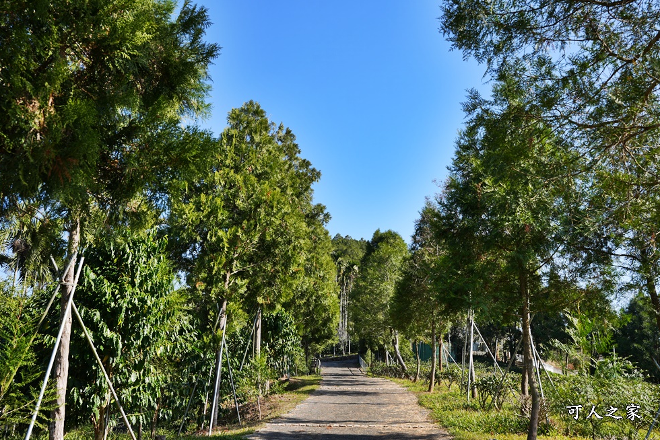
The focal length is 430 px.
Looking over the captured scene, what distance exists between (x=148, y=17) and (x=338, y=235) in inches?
2990

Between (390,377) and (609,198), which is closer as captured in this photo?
(609,198)

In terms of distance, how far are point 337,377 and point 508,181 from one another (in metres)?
27.1

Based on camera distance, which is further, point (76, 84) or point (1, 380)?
point (1, 380)

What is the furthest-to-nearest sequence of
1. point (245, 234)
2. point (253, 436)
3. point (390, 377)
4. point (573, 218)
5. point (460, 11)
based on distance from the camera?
point (390, 377) → point (245, 234) → point (253, 436) → point (573, 218) → point (460, 11)

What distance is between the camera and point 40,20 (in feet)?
11.1

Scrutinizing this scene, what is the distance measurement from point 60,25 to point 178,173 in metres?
1.53

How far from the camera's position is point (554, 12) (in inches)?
166

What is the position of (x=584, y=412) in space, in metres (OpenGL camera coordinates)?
(4.36, -3.30, -7.33)

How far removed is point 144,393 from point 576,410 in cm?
747

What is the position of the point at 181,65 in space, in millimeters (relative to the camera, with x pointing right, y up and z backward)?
(-1599, 1663, -4615)

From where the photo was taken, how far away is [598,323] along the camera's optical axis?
24.8 feet

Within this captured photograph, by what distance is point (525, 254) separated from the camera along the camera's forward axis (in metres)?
7.20

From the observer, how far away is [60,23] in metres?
3.61

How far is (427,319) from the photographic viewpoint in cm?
1812

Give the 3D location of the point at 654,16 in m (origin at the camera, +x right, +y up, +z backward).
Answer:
(3.02, 1.90, -4.00)

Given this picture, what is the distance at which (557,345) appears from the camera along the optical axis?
8.27 meters

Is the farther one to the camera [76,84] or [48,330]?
[48,330]

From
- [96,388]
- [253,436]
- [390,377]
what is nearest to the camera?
[96,388]

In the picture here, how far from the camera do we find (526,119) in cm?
466

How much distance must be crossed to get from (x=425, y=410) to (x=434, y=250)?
6.15 meters

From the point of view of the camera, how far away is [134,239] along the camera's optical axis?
7.73 m

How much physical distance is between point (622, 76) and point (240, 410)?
47.1 ft
